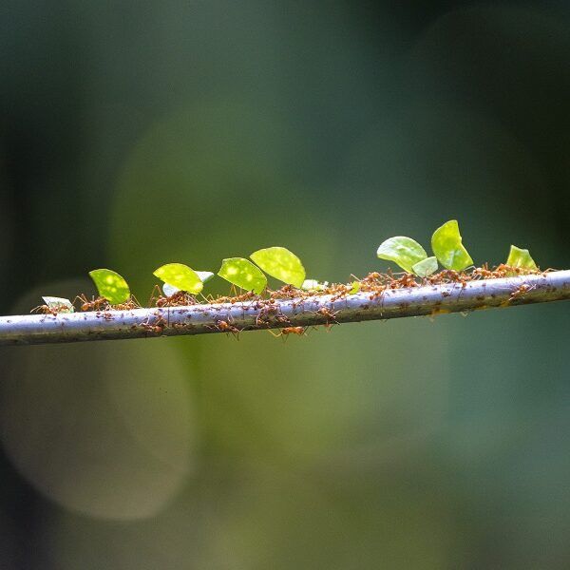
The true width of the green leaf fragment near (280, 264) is 0.8 centimetres.
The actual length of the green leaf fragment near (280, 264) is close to 1.5 centimetres.
